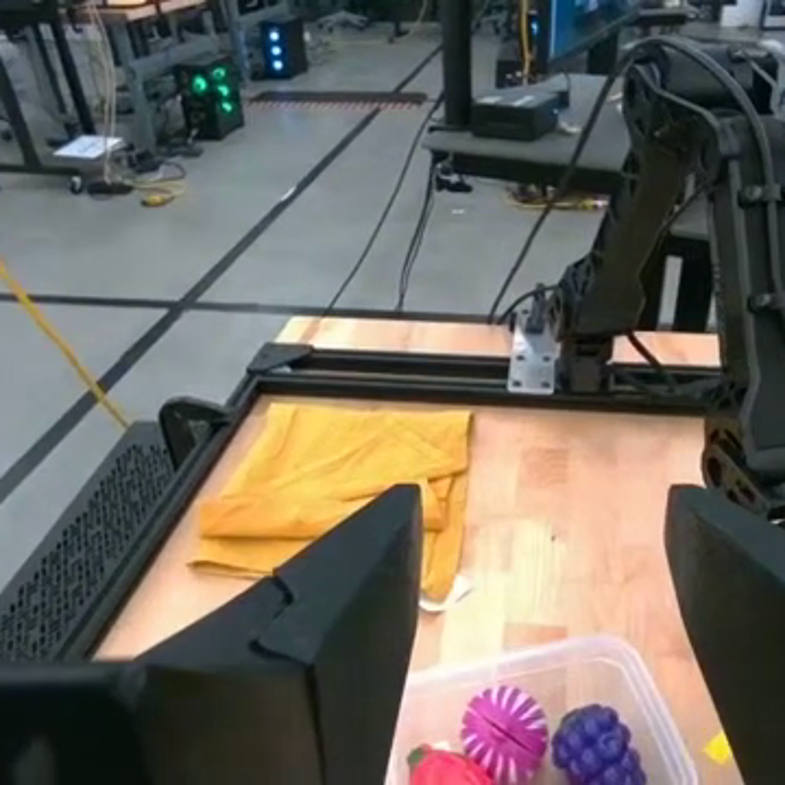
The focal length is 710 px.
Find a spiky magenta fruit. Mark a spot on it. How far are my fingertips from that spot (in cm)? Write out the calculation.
Where the fingertips would meet: pixel (550, 523), depth ~ 11.0 cm
Spiky magenta fruit: pixel (502, 720), depth ~ 42.7 cm
Ahead = object depth - fingertip depth = 42.7 - 11.0 = 31.7 cm
Right of the fingertips ~ 0.0 cm
Down from the fingertips ~ 17.6 cm
Distance = sqrt(ahead**2 + right**2 + down**2) = sqrt(31.7**2 + 0.0**2 + 17.6**2) = 36.3 cm
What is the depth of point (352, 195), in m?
3.961
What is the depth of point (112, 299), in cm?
293.6
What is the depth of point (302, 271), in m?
3.156
